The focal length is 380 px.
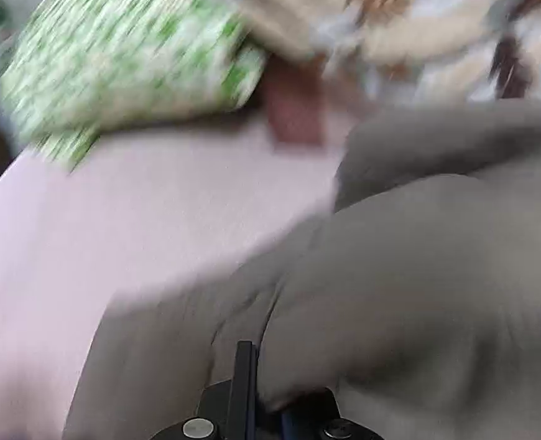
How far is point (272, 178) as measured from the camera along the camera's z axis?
1.532 feet

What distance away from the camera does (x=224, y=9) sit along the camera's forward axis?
385 mm

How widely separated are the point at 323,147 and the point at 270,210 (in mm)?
133

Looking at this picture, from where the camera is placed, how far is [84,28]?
0.444 metres

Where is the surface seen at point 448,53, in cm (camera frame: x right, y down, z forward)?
(19.4, -18.6, 36.1)

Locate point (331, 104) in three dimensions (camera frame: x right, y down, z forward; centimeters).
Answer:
(7.7, -14.5, 46.2)

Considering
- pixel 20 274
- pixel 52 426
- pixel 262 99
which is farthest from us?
pixel 262 99

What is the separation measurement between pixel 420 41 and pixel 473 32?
0.210 ft

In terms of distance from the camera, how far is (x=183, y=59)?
393 millimetres

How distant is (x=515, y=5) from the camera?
0.318 m

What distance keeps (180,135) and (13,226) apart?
0.973ft

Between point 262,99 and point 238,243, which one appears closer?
point 238,243

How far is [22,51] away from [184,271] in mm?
538

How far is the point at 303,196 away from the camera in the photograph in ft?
1.426

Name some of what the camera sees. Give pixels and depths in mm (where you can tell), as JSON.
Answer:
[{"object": "grey jacket", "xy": [484, 290]}, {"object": "green-and-white pillow", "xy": [123, 66], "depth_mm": 423}]

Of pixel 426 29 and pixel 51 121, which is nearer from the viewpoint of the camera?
pixel 426 29

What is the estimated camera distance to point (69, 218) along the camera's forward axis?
1.542 feet

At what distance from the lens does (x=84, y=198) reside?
1.622 ft
